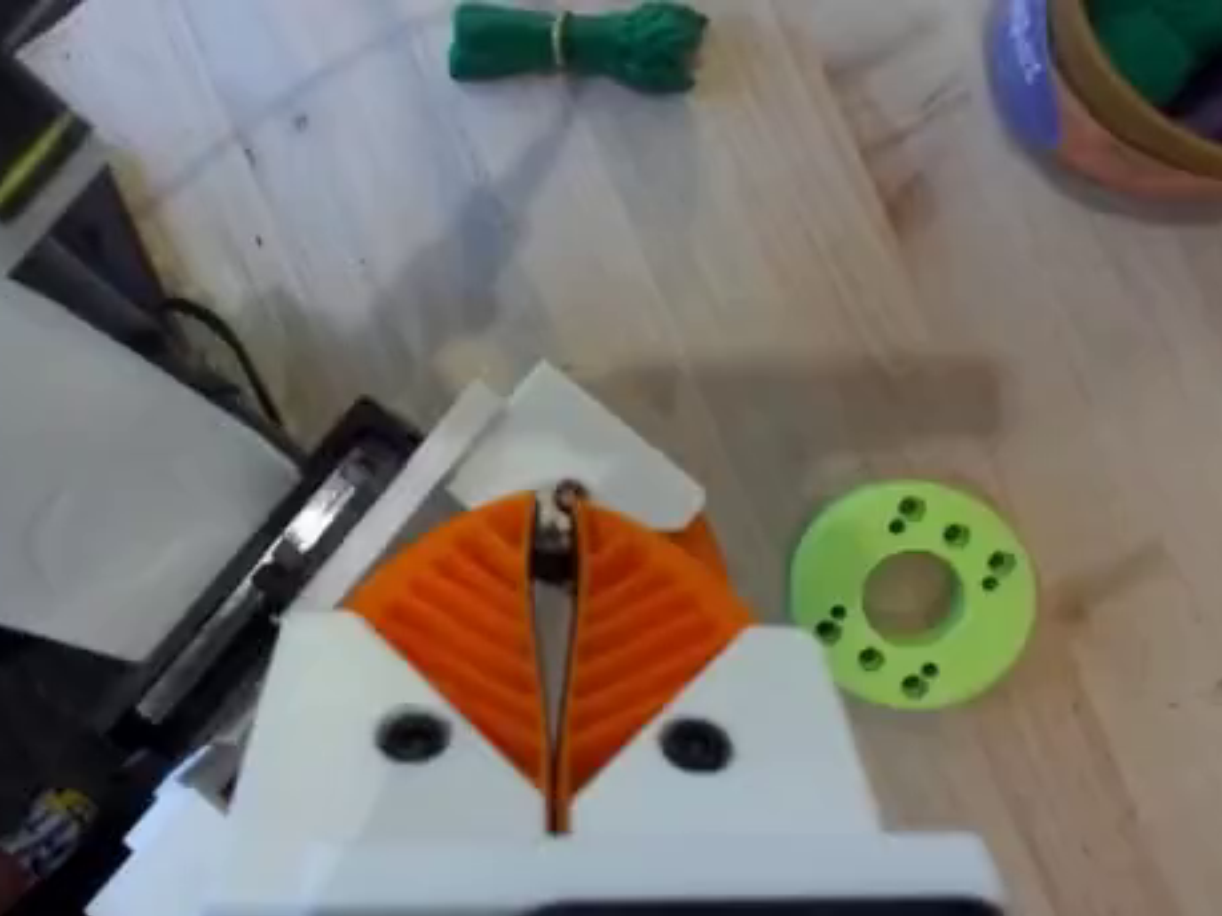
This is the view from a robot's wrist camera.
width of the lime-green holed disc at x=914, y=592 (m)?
0.089
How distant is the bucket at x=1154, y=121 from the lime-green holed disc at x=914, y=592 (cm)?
18.5
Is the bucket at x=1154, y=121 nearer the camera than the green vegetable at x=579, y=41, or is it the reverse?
bucket
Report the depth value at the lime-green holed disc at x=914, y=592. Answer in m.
0.388
